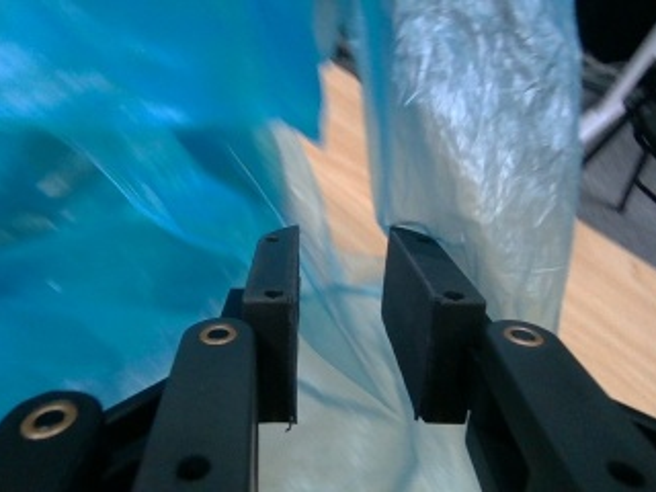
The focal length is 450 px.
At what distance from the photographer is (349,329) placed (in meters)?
0.337

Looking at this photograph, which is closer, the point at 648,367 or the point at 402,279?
the point at 402,279

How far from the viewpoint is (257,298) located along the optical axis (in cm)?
7.4

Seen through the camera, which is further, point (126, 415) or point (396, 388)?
point (396, 388)

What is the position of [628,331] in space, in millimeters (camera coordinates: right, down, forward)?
(242, 69, 374)

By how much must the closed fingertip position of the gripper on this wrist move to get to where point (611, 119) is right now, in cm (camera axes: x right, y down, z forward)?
(101.0, -45.7, 153.8)

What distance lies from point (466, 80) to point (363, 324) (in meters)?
0.270

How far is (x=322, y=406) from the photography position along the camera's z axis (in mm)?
301

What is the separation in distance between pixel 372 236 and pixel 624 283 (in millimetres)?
224

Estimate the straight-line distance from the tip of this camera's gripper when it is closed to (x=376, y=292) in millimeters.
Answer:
256

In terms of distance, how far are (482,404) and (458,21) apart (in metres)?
0.069

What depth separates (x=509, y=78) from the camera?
0.088 metres

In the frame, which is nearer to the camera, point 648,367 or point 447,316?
point 447,316

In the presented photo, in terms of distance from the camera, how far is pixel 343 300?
13.85 inches

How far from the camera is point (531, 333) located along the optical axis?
7.1cm

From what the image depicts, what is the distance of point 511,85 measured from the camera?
0.089 m

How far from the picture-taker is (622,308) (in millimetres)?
388

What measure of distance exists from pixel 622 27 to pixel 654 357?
1801 mm

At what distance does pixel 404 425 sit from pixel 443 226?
242 millimetres

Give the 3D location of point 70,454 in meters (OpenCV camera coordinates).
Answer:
(-0.030, 0.024, 0.050)

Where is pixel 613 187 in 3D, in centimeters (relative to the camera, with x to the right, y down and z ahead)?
(89.3, -18.3, 144.9)

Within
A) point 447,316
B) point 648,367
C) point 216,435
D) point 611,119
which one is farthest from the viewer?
point 611,119

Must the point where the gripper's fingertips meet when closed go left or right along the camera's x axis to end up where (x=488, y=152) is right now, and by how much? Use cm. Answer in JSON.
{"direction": "right", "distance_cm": 3.0}

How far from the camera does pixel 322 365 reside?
0.318m

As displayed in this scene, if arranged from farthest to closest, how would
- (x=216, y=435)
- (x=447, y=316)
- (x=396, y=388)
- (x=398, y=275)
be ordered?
(x=396, y=388) > (x=398, y=275) > (x=447, y=316) > (x=216, y=435)

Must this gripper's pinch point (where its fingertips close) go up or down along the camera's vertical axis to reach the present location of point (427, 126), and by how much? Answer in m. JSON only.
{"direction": "up", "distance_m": 0.030}

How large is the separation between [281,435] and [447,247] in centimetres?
23.1
